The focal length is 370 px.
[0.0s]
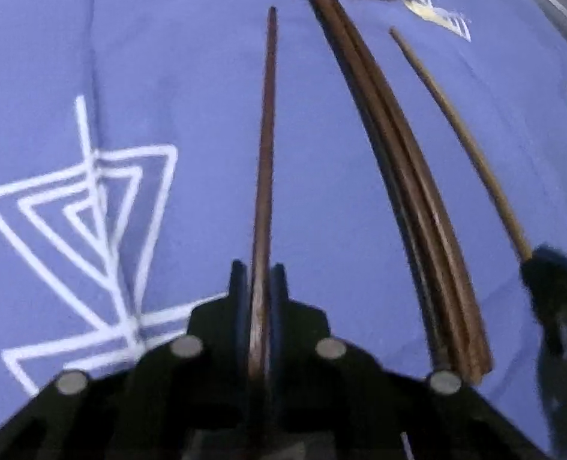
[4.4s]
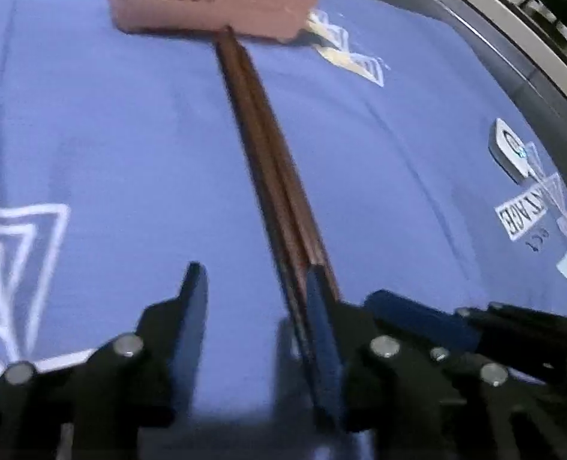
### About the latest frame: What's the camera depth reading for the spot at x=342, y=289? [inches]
7.3 inches

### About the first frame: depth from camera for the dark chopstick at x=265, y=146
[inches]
6.1 inches

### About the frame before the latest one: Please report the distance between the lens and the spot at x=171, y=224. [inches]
5.1 inches

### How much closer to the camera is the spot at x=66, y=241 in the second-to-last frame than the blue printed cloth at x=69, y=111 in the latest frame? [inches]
1.8 inches

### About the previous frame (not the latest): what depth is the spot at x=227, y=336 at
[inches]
3.5 inches

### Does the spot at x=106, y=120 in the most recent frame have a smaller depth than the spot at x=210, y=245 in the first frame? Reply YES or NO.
NO

